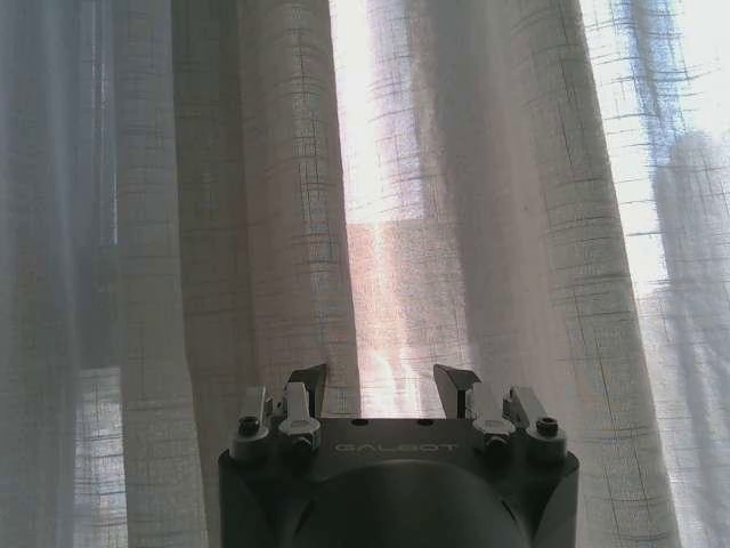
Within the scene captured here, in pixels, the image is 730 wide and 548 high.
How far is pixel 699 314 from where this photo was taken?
275 millimetres

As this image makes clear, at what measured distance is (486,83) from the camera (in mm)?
285

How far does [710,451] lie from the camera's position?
0.26 metres

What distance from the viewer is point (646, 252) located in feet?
0.93

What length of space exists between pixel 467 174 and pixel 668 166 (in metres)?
0.13

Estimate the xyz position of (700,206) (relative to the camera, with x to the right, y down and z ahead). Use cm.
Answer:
(21.9, -4.5, 28.4)

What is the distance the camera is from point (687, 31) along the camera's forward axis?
0.30 metres

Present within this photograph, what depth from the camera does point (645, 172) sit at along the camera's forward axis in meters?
0.29

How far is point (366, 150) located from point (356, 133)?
0.045ft

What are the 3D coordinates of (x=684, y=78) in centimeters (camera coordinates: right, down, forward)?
(21.7, -13.3, 29.5)

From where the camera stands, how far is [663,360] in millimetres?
273

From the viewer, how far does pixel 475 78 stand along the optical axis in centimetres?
28.8

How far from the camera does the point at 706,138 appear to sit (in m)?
0.29

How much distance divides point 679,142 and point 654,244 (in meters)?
0.07

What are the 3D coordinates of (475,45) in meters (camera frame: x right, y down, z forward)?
(0.076, -0.153, 0.292)

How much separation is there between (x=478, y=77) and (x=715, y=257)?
0.19 m

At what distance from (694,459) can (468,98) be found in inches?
10.27
